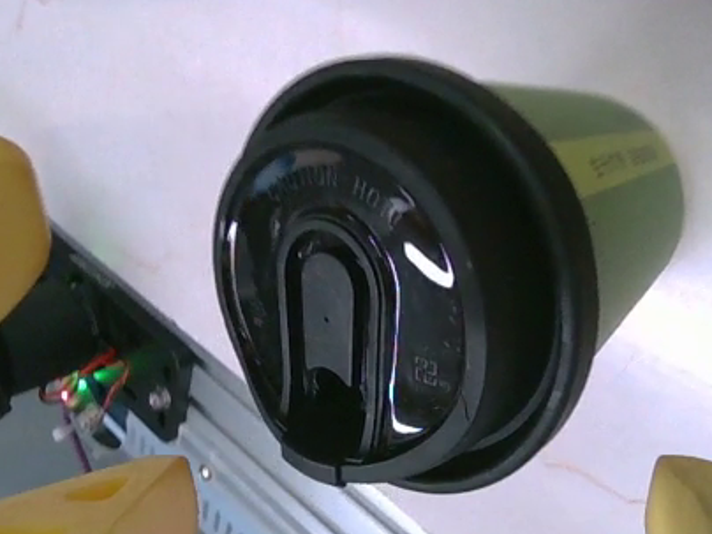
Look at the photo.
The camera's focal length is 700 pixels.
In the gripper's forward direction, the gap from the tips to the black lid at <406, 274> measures 34mm.
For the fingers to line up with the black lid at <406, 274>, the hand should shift 3mm left.
